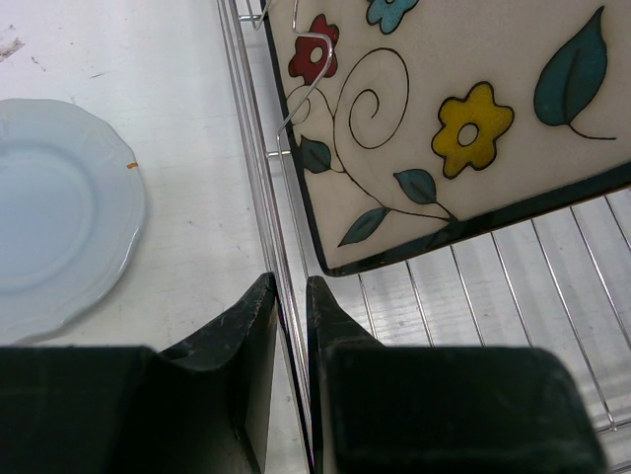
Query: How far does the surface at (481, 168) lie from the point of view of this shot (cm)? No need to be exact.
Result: 14 centimetres.
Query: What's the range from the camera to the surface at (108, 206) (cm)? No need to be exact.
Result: 23 centimetres.
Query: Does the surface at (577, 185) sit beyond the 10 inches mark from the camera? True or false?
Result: False.
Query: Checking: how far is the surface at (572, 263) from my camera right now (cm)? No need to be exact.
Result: 27 centimetres.
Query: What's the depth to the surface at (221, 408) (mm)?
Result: 56 millimetres.
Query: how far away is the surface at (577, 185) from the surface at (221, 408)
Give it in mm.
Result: 124 millimetres.
